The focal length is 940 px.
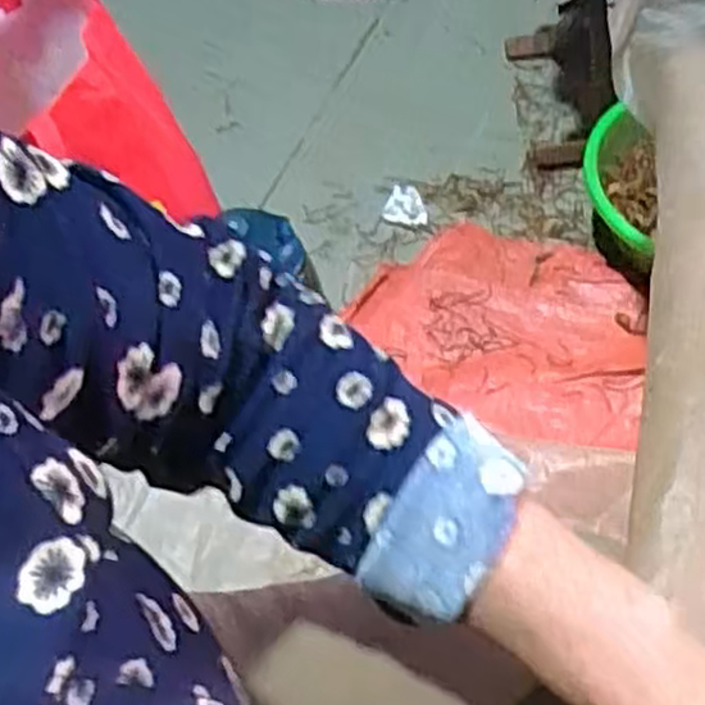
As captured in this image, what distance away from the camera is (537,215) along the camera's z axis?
46.97 inches

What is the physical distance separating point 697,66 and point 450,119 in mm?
708

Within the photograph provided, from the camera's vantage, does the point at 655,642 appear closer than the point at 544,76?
Yes

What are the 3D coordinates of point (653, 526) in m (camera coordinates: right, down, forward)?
(0.144, 0.083, 0.446)

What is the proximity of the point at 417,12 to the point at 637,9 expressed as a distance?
32.01 inches

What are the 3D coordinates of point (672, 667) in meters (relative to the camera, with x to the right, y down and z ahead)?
(0.111, 0.109, 0.326)

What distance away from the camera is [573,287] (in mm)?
1083

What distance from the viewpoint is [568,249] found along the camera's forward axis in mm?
1118

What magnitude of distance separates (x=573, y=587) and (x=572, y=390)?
700 mm

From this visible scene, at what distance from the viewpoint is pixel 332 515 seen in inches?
14.17

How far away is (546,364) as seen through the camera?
1038 millimetres

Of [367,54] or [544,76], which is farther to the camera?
[367,54]

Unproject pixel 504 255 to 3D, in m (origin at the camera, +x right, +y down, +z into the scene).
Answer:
(0.185, -0.118, 1.124)

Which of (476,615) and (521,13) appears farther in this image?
(521,13)

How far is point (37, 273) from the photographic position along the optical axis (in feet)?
0.949

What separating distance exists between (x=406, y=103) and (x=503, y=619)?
3.791ft

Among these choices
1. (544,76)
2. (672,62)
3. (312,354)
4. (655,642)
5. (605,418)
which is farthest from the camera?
(544,76)

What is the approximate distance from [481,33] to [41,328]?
124.1 cm

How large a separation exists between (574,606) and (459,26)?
1274 millimetres

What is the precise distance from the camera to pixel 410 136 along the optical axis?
4.402 feet

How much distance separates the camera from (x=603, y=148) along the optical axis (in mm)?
1173

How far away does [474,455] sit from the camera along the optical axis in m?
0.355

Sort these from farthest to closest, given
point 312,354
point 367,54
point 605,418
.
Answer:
1. point 367,54
2. point 605,418
3. point 312,354
